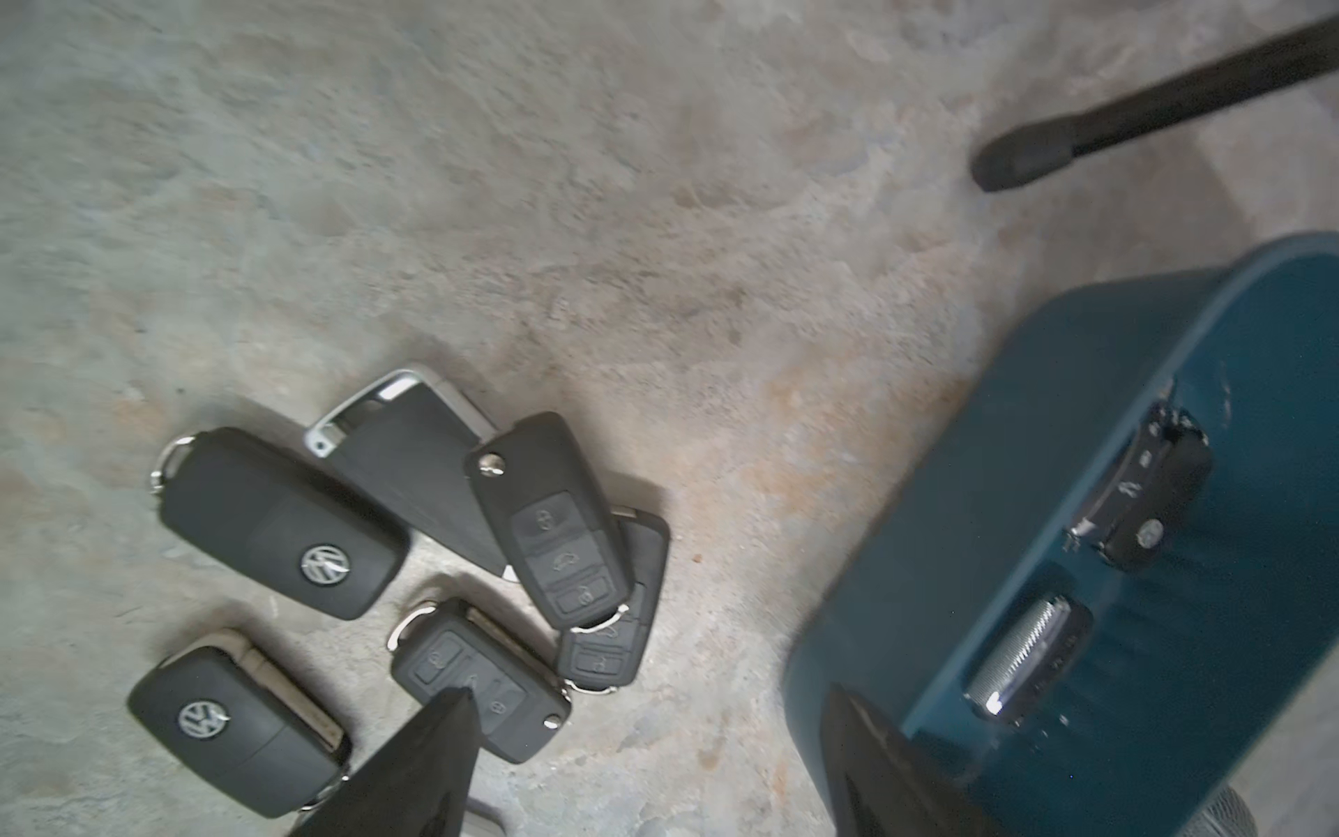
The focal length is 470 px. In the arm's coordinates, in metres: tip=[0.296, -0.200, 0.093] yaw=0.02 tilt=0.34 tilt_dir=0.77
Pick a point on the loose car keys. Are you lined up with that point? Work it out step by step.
Loose car keys: pixel (545, 521)
Going straight down, the gripper lands at: (610, 573)
Gap right in the picture ≈ -0.019 m
Gap up in the picture ≈ 0.018 m
Picture right, in the arm's axes = (cos(yaw), sin(yaw)) = (cos(0.02), sin(0.02)) = (1.000, 0.020)
Picture up, in the arm's axes = (-sin(yaw), cos(yaw)) = (-0.020, 1.000)
Move = gap right · picture right + gap up · picture up = -0.019 · (1.000, 0.020) + 0.018 · (-0.020, 1.000) = (-0.019, 0.018) m
New position = tip + move = (0.296, -0.200) + (-0.019, 0.018) = (0.277, -0.182) m
Length of the move = √((-0.019)² + 0.018²) = 0.026 m
Lined up (within 0.02 m)? 0.026 ≥ 0.02, so no
